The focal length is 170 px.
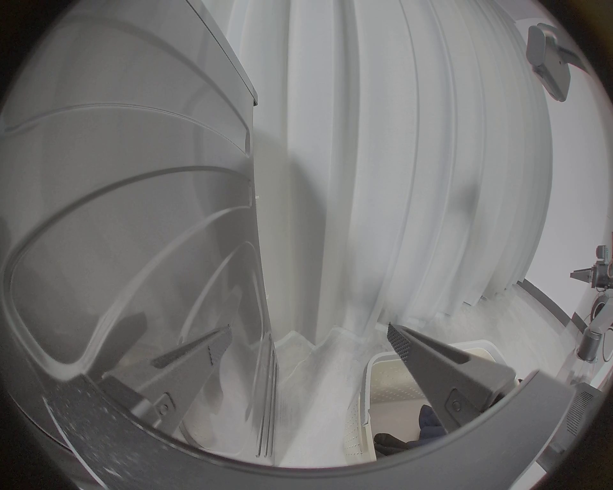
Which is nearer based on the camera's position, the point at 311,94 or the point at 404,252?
the point at 311,94

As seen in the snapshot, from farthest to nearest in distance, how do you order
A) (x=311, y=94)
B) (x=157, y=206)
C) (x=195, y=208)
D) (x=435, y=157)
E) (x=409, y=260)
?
1. (x=409, y=260)
2. (x=435, y=157)
3. (x=311, y=94)
4. (x=195, y=208)
5. (x=157, y=206)

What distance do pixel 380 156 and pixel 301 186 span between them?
0.822ft

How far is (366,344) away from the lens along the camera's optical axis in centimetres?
64.7

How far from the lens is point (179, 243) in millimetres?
93

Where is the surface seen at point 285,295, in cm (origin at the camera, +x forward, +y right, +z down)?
(59.4, -7.3, 18.9)

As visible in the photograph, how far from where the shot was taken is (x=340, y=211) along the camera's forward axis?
1.536 ft

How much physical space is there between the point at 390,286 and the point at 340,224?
38.4 centimetres

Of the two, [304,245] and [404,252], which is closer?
[304,245]

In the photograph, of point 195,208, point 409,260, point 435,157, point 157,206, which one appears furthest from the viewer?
point 409,260

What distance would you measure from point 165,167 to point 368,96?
0.566 meters

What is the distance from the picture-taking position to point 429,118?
0.377 m

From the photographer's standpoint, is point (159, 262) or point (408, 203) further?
point (408, 203)

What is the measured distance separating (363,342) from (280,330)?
37.3 cm

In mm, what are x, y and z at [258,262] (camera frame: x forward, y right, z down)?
(314, -91, 35)

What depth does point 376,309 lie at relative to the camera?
0.599 meters

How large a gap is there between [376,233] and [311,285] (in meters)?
0.271

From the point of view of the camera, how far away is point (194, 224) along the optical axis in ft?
0.365

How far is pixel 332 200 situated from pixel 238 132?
28.4cm

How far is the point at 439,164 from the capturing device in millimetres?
411

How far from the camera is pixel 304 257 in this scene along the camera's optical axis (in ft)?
1.693

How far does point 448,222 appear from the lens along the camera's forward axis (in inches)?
21.23

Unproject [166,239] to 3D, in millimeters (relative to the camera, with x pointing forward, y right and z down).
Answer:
(81, -83, -3)
